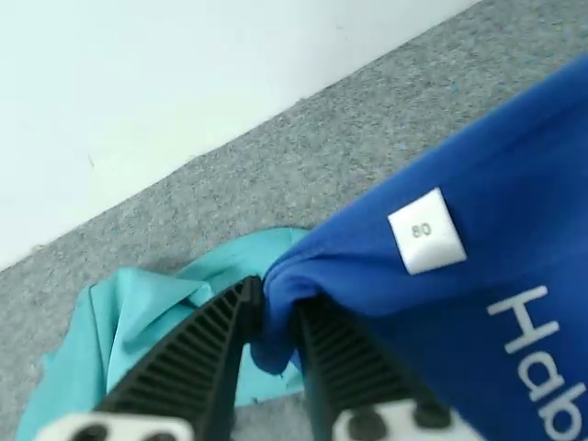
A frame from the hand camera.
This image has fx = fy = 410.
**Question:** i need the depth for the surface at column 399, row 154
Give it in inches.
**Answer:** 11.4 inches

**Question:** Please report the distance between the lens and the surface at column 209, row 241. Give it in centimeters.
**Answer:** 32.1 centimeters

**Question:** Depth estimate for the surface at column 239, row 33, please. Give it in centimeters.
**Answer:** 28.9 centimeters

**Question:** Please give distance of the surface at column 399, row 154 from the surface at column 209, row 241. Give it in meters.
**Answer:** 0.155 meters

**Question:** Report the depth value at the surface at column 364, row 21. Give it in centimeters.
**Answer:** 30.7 centimeters

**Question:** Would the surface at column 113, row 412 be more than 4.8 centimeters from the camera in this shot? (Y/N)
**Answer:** Y

